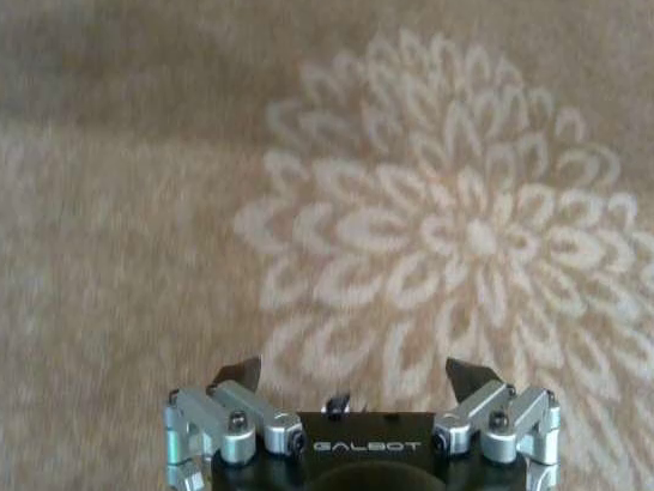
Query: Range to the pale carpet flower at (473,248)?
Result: 0.359 meters.
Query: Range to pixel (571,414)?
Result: 0.317 meters.
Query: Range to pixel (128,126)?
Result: 0.340 meters.
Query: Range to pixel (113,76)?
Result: 0.356 meters.
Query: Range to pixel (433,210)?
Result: 0.367 meters.
